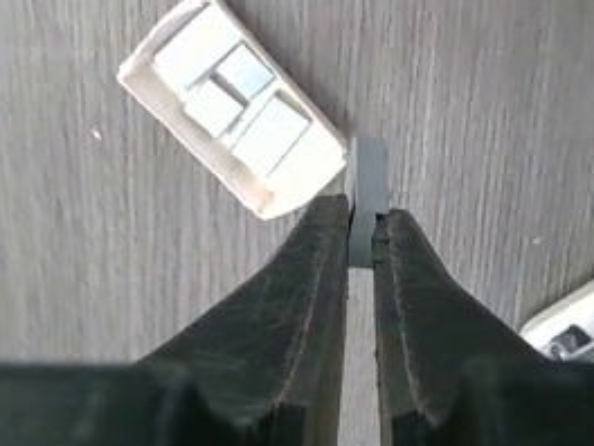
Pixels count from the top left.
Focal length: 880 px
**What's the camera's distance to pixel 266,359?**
Close to 8.4 centimetres.

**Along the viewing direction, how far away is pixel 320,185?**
The depth is 23.9 centimetres.

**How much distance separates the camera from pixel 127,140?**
25.1 centimetres.

